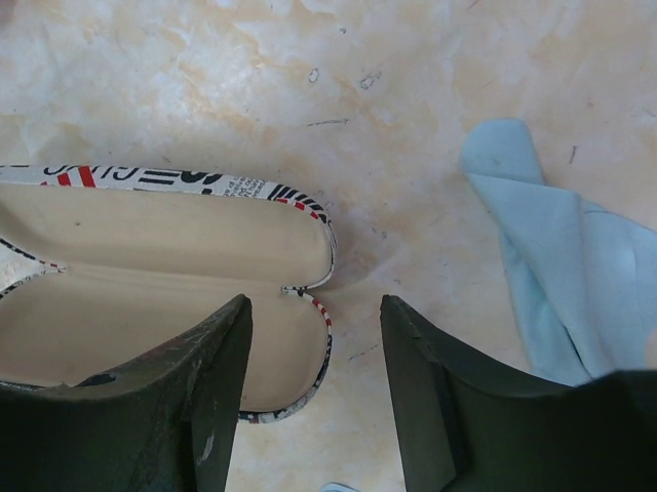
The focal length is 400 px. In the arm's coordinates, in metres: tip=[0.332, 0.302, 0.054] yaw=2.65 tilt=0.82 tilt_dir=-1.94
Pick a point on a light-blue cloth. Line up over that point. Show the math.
Light-blue cloth: pixel (580, 261)
Spot straight below the gripper: (330, 288)
Offset right in the picture ≈ 0.098 m
Offset up in the picture ≈ 0.016 m
Picture right, in the arm's axes = (cos(yaw), sin(yaw)) = (cos(2.65), sin(2.65)) = (-0.882, 0.472)
Picture up, in the arm's axes = (-sin(yaw), cos(yaw)) = (-0.472, -0.882)
Move = offset right × picture right + offset up × picture up = 0.098 × (-0.882, 0.472) + 0.016 × (-0.472, -0.882) = (-0.094, 0.032) m
New position = tip + move = (0.332, 0.302) + (-0.094, 0.032) = (0.238, 0.334) m
Distance to move = √((-0.094)² + 0.032²) = 0.099 m
Lined up already (within 0.02 m)? 0.099 ≥ 0.02, so no
